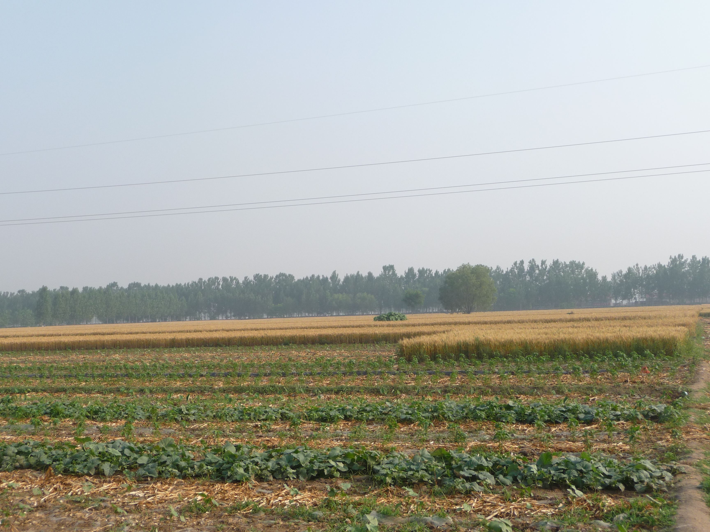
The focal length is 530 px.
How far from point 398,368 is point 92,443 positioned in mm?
13160

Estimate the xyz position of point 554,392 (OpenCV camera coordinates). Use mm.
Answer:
(5230, 3308, 13812)

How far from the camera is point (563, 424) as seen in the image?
966 centimetres

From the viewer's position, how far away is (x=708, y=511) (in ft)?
17.3

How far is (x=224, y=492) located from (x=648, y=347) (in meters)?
19.2

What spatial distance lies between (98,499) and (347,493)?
116 inches

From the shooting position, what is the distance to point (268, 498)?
20.0 ft

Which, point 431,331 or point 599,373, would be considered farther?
point 431,331

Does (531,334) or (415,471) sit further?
(531,334)

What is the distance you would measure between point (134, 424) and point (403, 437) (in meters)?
5.76

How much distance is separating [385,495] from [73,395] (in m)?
14.0

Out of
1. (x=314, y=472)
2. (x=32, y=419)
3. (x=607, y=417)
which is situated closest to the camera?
(x=314, y=472)

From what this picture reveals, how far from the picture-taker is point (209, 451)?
7.89m

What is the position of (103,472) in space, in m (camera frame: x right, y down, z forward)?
(-3.42, 2.82, 7.18)

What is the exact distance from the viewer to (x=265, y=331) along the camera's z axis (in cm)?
4066

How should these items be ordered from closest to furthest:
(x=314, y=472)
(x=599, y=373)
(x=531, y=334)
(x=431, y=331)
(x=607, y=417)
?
(x=314, y=472), (x=607, y=417), (x=599, y=373), (x=531, y=334), (x=431, y=331)

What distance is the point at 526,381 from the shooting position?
1535cm

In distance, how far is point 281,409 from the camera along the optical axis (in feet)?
37.0

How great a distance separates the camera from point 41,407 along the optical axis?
1256 cm

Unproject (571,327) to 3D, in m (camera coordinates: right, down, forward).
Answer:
(12.11, 3.44, 29.47)

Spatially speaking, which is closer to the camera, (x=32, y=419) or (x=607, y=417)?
(x=607, y=417)

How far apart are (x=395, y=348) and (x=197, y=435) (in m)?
19.8

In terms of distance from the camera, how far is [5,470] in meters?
7.41
